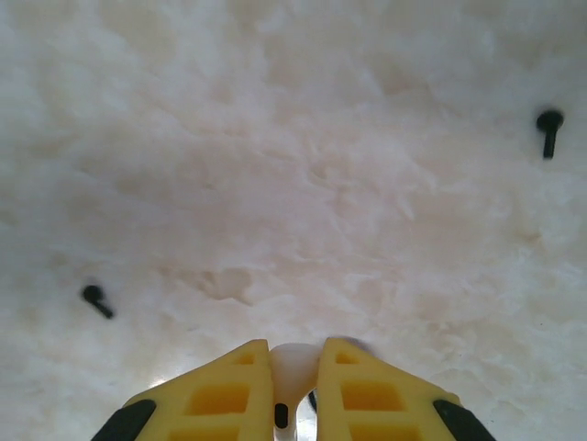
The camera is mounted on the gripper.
Prompt: distance camera the point at (x=257, y=378)
a) 2.5 centimeters
b) 7.1 centimeters
c) 1.5 centimeters
d) 4.2 centimeters
Response: b)

Prompt: Give the depth of the point at (x=467, y=38) relative to the camera.
a) 2.4 centimeters
b) 11.7 centimeters
c) 25.6 centimeters
d) 5.3 centimeters
Response: c)

Prompt: What's the camera's distance to the point at (x=247, y=213)?
a) 27.7 centimeters
b) 14.3 centimeters
Response: a)

Prompt: What's the as-the-crow-flies distance from the point at (x=247, y=213) to the point at (x=60, y=136)?
a) 17.6 centimeters
b) 25.8 centimeters
Response: a)

Prompt: Need to know how much deeper the point at (x=359, y=270) is than the point at (x=404, y=382).
a) 19.4 centimeters
b) 35.5 centimeters
Response: a)

Prompt: Based on this photo, what's the distance between the point at (x=404, y=382) and the point at (x=223, y=183)?
a) 13.6 centimeters
b) 23.2 centimeters
Response: b)

Prompt: Camera distance of the point at (x=223, y=183)?
a) 28.0 centimeters
b) 16.6 centimeters
Response: a)

Prompt: Could you work out the distance between the point at (x=467, y=38) and the point at (x=257, y=378)?
a) 28.1 centimeters
b) 13.3 centimeters
Response: a)

